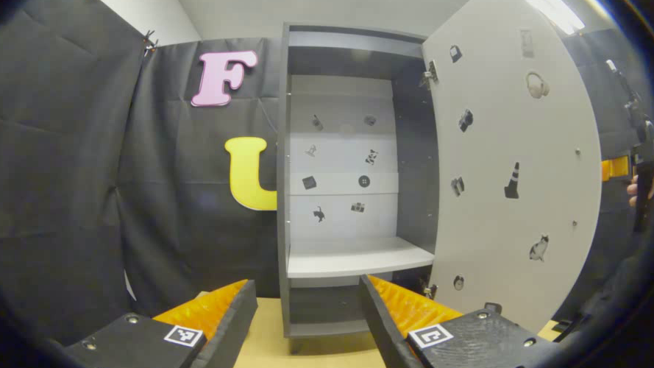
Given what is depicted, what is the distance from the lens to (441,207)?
51.8cm

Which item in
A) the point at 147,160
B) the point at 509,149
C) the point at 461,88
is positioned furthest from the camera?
the point at 147,160

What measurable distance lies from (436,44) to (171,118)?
103.2 centimetres

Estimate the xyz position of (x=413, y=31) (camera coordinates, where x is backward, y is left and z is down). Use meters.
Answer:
(-1.995, -1.039, -1.914)

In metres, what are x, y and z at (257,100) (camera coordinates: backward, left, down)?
(-0.917, 0.294, -0.405)

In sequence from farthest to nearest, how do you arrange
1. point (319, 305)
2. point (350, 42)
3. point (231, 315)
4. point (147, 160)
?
point (147, 160)
point (319, 305)
point (350, 42)
point (231, 315)

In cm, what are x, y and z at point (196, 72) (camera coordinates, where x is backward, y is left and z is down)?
(-86.4, 61.3, -58.9)

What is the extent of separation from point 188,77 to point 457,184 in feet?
3.780

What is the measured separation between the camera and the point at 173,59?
2.744 ft

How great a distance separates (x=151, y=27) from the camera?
1111mm

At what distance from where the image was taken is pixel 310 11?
6.035ft

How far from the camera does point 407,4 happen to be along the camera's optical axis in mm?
1616

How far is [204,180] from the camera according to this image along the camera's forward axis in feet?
2.768

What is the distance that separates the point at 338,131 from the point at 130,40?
1.225 m

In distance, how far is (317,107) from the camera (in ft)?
2.518

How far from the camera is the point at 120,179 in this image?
0.740 m

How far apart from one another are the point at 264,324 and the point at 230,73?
119.7cm

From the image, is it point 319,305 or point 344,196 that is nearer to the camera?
point 319,305

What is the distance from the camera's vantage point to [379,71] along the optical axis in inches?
26.77

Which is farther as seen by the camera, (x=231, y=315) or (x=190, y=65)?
(x=190, y=65)

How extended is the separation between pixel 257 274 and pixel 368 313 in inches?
34.81

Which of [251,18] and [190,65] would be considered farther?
[251,18]

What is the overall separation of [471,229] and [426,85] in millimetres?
425
